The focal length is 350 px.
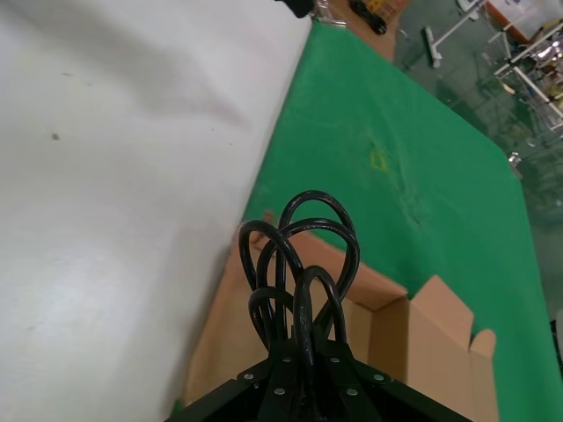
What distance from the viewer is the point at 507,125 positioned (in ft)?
10.569

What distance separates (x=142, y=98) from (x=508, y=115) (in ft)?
12.709

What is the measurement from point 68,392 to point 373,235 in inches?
14.51

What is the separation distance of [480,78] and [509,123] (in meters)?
0.532

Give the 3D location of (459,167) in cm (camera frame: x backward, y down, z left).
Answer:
(-67.6, -9.0, -34.7)

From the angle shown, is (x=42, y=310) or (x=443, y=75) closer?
(x=42, y=310)

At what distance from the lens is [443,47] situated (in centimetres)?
326.5

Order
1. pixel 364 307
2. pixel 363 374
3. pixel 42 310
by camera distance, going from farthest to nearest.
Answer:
pixel 364 307 → pixel 42 310 → pixel 363 374

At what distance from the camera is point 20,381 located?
0.236 m

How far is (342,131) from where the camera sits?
528 millimetres

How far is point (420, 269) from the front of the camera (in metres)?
0.484

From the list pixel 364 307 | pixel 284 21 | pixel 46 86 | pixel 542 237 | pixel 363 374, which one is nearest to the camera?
pixel 363 374

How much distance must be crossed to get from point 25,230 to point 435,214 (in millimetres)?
541

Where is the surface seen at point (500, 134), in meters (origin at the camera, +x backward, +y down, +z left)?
(-3.069, -0.711, -1.956)

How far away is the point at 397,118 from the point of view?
0.630 m

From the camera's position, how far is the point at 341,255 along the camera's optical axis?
1.160 ft

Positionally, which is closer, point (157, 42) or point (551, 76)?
point (157, 42)

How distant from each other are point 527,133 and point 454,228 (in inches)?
142.57

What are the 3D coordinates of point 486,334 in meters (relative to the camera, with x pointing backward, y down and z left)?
(-0.487, 0.174, -0.291)

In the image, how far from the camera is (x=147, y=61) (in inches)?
15.89

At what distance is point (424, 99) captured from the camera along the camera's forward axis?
2.350ft

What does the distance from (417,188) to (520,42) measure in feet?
15.430

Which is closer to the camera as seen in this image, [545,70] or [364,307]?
[364,307]
